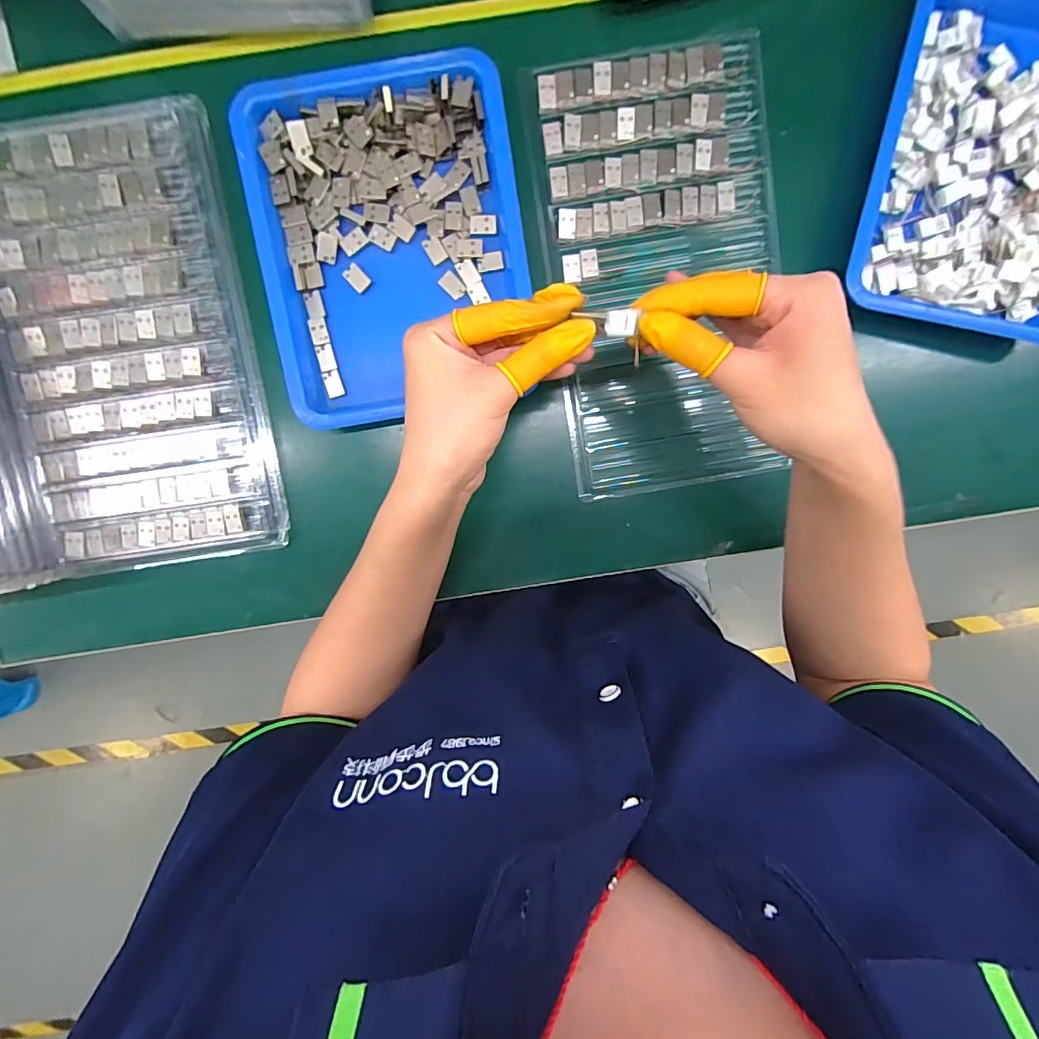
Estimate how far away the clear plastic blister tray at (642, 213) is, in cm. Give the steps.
Edges: (630, 50), (693, 486)
True size: about 31.2 cm
Apparent size = sqrt((693 - 630)^2 + (486 - 50)^2) = 441 px
Focal length: about 470 px
Distance = focal length * true size / apparent size = 470 * 31.2 / 441 = 33.3 cm
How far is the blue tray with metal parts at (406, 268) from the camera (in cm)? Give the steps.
Edges: (334, 69), (399, 419)
True size: about 24.1 cm
Apparent size = sqrt((399 - 334)^2 + (419 - 69)^2) = 356 px
Distance = focal length * true size / apparent size = 470 * 24.1 / 356 = 31.8 cm
